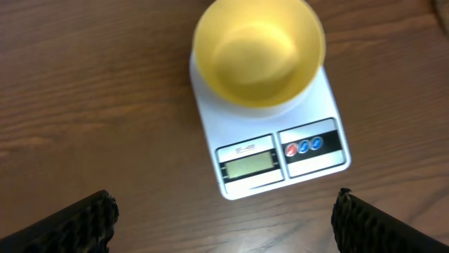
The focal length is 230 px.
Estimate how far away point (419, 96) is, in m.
0.279
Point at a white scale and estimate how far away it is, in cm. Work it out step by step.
Pixel: (278, 146)
Opposite edges: (204, 130), (333, 97)
Span in pixels = √((333 - 204)² + (130 - 97)²) = 133 px
Physical span ≈ 15.2 cm
Distance from the camera = focal length · physical span / span in pixels = 230 · 15.2 / 133 = 26.3 cm
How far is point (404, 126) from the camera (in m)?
0.275
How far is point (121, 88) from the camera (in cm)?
29.7
